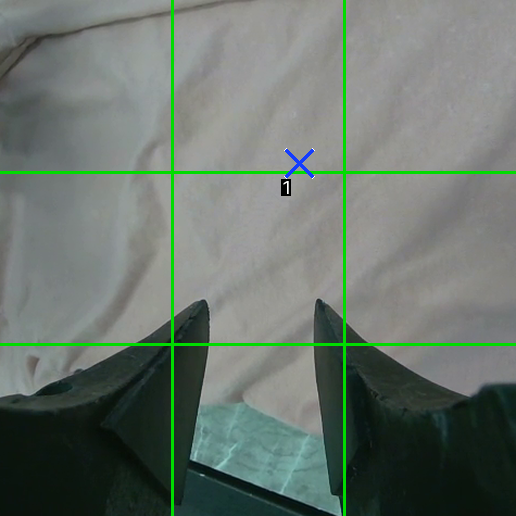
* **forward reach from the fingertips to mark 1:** 11.5 cm
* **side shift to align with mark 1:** 1.8 cm right
